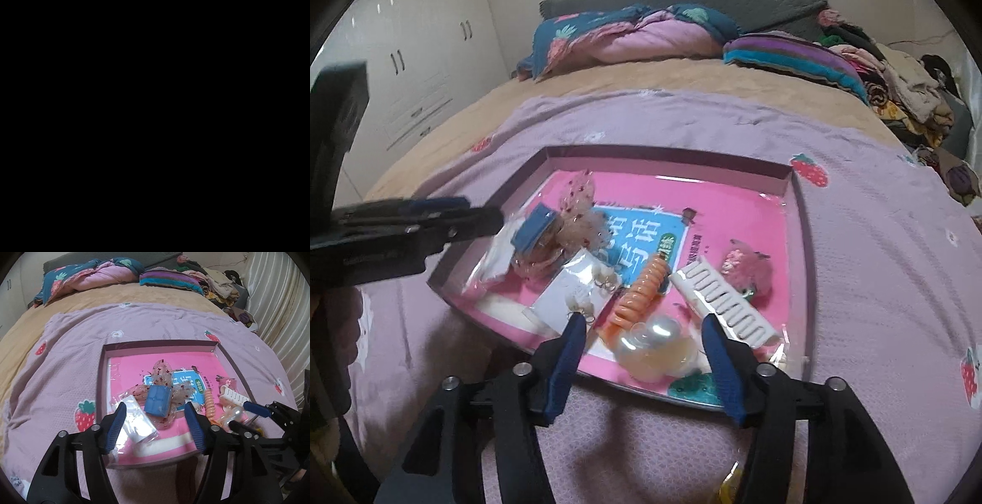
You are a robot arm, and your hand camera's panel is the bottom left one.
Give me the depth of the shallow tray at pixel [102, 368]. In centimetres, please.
Roughly 21.5 centimetres.
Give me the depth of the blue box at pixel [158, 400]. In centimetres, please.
Roughly 16.3 centimetres.
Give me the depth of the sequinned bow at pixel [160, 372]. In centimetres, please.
Roughly 20.3 centimetres.
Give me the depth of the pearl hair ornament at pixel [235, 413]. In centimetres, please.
Roughly 16.4 centimetres.
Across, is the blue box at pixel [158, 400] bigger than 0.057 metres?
no
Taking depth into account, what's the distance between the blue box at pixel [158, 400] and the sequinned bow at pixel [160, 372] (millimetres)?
57 millimetres
